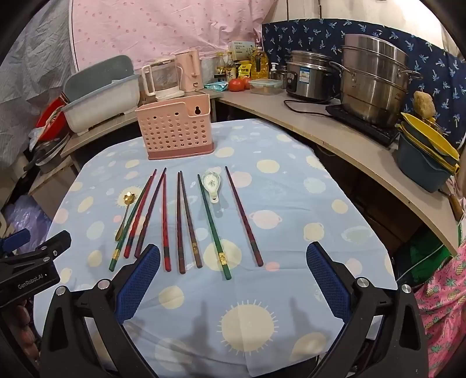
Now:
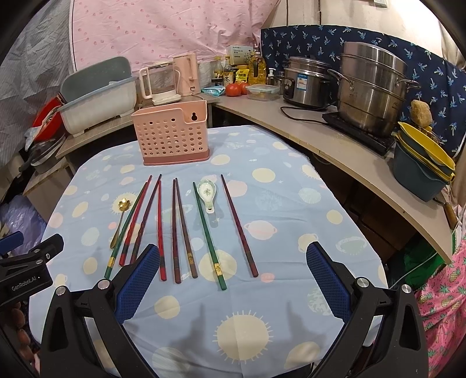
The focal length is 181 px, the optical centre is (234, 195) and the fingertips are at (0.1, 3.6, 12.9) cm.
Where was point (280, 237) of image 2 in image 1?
[284, 226]
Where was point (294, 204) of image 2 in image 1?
[298, 194]
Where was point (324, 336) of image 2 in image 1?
[330, 328]
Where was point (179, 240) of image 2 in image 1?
[184, 230]
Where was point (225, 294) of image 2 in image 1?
[230, 283]
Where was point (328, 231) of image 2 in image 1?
[333, 221]
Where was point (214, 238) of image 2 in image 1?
[219, 228]
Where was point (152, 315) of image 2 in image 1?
[156, 305]
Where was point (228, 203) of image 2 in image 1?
[233, 194]
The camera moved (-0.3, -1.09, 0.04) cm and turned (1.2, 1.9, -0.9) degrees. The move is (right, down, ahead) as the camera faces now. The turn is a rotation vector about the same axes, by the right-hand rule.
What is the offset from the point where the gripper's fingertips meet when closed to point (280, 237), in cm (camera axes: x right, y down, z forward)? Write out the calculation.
Match in image 1: (284, 226)
Lens distortion: small
With the camera's turn undone = (284, 226) rotated by (-1.2, -1.9, 0.9) degrees = (277, 230)
Shift in y = 230 − 237 = -7 px, too small to triangulate
Depth by eye ≈ 28.2 cm
Right of the camera ≈ 7.4 cm
Down from the camera ≈ 6.8 cm
Offset = (right, down, depth) − fingertips = (7.4, 6.8, 28.2) − (0.1, 3.6, 12.9) = (7.3, 3.2, 15.3) cm
Between the fingers? no
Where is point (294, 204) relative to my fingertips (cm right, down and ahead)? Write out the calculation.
Match in image 1: (298, 194)
Lens distortion: small
With the camera's turn undone = (298, 194) rotated by (-1.2, -1.9, 0.9) degrees = (291, 199)
Shift in y = 199 − 204 = -5 px, too small to triangulate
Depth by eye ≈ 33.6 cm
Right of the camera ≈ 11.5 cm
Down from the camera ≈ 1.8 cm
Offset = (right, down, depth) − fingertips = (11.5, 1.8, 33.6) − (0.1, 3.6, 12.9) = (11.4, -1.8, 20.7) cm
Between the fingers? no
